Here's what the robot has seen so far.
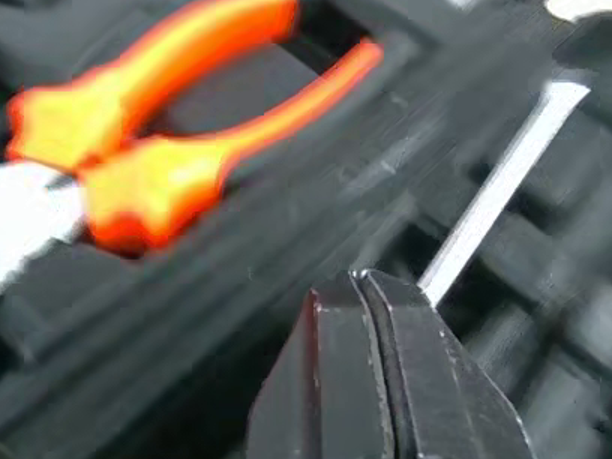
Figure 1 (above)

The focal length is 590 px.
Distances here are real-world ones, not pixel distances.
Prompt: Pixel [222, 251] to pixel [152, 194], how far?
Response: 1.8 cm

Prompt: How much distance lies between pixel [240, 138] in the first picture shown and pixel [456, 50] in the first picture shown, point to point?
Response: 8.0 cm

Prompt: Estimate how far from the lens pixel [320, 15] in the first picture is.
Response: 17.4 cm

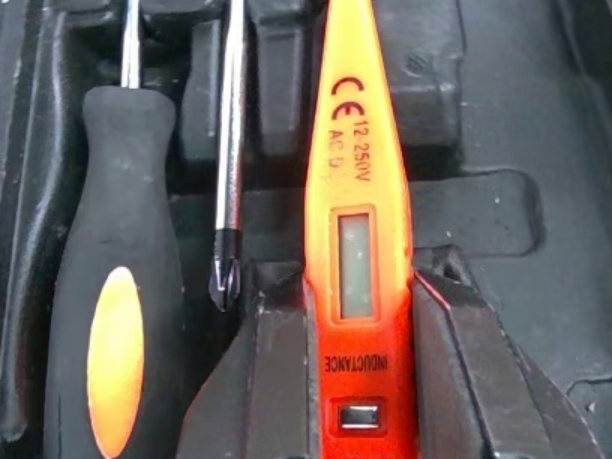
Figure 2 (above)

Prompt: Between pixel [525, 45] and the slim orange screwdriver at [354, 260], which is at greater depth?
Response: Pixel [525, 45]

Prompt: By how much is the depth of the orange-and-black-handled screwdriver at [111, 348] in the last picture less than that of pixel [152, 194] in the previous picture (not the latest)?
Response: 2.3 cm

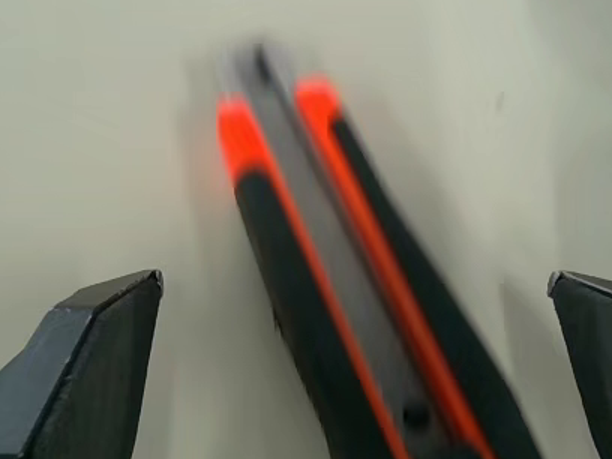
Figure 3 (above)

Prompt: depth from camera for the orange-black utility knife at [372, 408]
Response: 9.9 cm

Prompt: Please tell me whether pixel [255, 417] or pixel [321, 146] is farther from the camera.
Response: Pixel [321, 146]

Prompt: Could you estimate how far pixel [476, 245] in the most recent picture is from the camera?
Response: 12.8 cm

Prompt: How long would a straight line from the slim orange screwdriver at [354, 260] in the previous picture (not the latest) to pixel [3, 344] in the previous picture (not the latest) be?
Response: 5.8 cm

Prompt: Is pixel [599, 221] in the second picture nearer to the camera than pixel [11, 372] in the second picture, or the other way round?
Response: Pixel [11, 372] in the second picture

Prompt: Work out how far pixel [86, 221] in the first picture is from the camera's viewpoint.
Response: 11.6 cm

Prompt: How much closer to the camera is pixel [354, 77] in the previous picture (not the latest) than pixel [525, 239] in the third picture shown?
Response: 2.9 cm

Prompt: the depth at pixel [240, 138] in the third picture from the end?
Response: 13.4 cm

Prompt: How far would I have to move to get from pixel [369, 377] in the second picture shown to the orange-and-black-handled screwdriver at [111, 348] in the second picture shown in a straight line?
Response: 4.1 cm

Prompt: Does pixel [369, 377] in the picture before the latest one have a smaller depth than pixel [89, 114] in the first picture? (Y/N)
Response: Y

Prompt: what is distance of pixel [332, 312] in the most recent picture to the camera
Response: 10.8 cm

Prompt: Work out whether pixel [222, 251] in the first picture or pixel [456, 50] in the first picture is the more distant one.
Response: Pixel [456, 50] in the first picture

